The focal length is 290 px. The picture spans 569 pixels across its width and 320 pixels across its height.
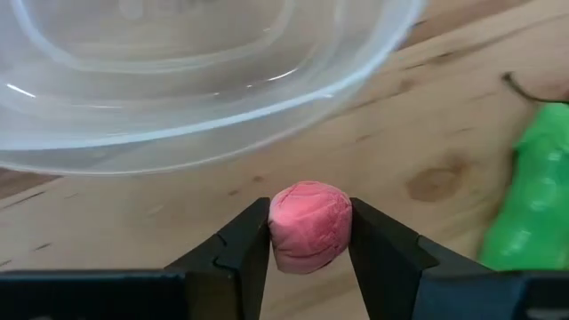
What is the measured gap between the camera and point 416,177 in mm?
130

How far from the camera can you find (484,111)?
0.131 metres

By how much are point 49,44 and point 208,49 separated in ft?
0.176

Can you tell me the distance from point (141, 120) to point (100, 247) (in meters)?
0.055

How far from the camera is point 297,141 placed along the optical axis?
0.120m

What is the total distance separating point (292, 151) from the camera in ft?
0.394

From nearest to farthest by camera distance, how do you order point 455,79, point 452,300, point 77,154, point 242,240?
point 452,300, point 242,240, point 77,154, point 455,79

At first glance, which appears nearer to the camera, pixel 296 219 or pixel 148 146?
pixel 296 219

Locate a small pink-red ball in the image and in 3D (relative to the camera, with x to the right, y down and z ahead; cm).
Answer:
(309, 226), at (0.7, 1.8, 8.2)

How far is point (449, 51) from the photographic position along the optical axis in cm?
12.4

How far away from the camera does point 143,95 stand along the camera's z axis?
0.106m

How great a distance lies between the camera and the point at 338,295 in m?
0.131

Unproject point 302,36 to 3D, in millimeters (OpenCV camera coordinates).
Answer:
(6, -50, 113)

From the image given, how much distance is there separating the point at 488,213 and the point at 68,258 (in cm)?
18.6

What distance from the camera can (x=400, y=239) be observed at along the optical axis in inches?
2.84

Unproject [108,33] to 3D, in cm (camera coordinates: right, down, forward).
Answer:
(-6.4, -4.7, 10.2)

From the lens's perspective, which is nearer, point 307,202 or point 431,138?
point 307,202
